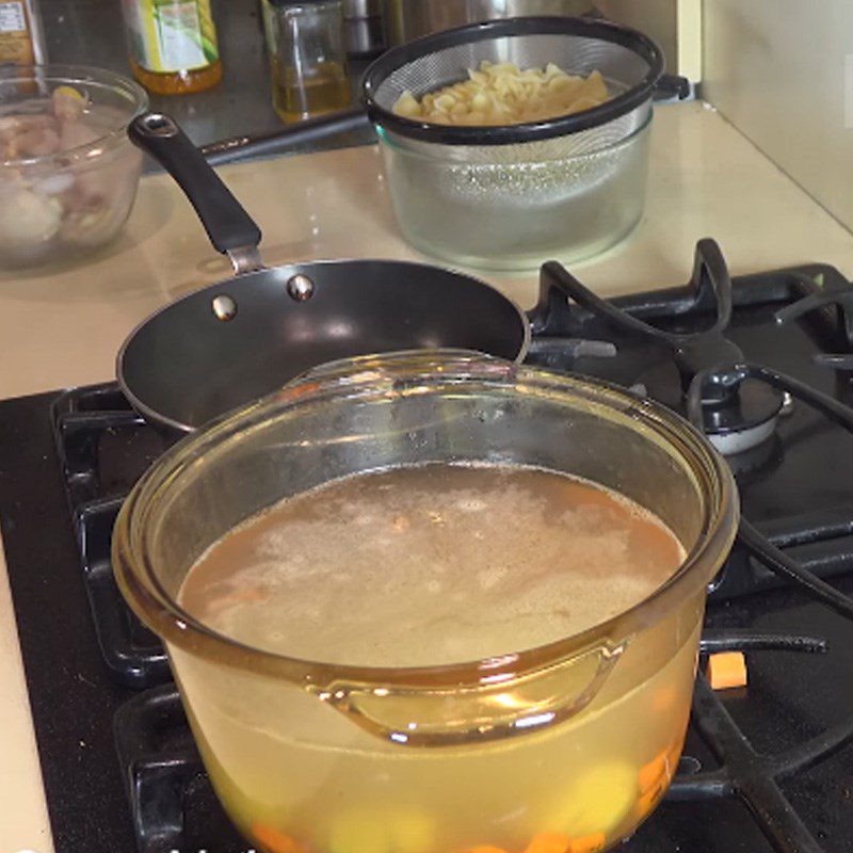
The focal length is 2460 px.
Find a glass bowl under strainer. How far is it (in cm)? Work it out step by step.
Position in the image: (519, 160)
Edges: (385, 171), (649, 117)
Size in the image = sqrt((649 - 385)^2 + (171 - 117)^2) = 269 px
Actual size ≈ 16.5 cm
Distance = focal length * actual size / size in the image = 2460 * 16.5 / 269 = 150.9 cm
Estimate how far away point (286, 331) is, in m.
1.40
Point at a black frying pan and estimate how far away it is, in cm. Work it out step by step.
Position in the image: (286, 308)
Edges: (148, 318), (526, 321)
Size in the image = sqrt((526 - 148)^2 + (321 - 318)^2) = 378 px
Actual size ≈ 21.2 cm
Distance = focal length * actual size / size in the image = 2460 * 21.2 / 378 = 138.0 cm
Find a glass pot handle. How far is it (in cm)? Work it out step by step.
Position in the image: (477, 702)
Edges: (320, 698), (601, 686)
Size in the image = sqrt((601 - 320)^2 + (698 - 686)^2) = 281 px
Actual size ≈ 10.4 cm
Distance = focal length * actual size / size in the image = 2460 * 10.4 / 281 = 91.0 cm
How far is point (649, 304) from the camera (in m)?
1.40
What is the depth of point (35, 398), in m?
1.39
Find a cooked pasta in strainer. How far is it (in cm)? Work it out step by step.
Position in the image: (507, 97)
Edges: (393, 108), (607, 89)
Size in the image = sqrt((607 - 393)^2 + (108 - 89)^2) = 215 px
Actual size ≈ 13.6 cm
Distance = focal length * actual size / size in the image = 2460 * 13.6 / 215 = 155.6 cm
